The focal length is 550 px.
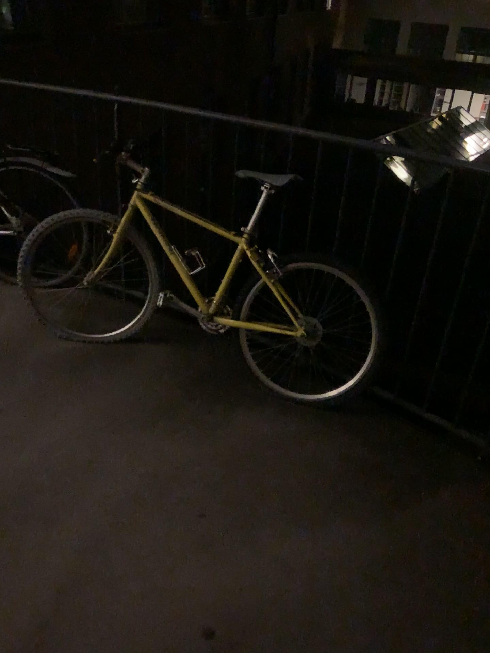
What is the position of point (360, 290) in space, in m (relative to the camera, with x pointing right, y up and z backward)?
(0.45, 0.11, -2.13)

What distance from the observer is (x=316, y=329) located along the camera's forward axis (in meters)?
2.27

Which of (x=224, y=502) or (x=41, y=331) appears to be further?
(x=41, y=331)

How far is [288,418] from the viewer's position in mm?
2176

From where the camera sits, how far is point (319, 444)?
2055 mm

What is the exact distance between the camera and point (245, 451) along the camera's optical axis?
200 centimetres

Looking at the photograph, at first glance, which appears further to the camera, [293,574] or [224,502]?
[224,502]

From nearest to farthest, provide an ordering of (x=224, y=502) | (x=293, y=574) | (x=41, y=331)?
(x=293, y=574)
(x=224, y=502)
(x=41, y=331)

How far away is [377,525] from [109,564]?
0.83 metres

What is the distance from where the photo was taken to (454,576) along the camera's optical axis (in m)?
1.60

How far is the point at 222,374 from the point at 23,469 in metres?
0.88

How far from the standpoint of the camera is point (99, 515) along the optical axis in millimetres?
1722

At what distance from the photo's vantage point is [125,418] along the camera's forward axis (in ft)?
6.97

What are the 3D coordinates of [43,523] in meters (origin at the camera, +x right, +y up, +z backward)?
(-0.62, -0.63, -1.69)

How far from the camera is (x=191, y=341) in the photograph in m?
2.60

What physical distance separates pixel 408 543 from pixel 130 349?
1.44 metres

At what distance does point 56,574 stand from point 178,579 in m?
0.35

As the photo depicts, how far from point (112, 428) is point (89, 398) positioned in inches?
8.5

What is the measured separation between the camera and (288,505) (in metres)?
1.79

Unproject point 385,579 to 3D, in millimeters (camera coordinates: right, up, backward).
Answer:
(409, -752, -1583)

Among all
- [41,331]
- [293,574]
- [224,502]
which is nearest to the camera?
[293,574]

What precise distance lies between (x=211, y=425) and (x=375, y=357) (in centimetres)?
70
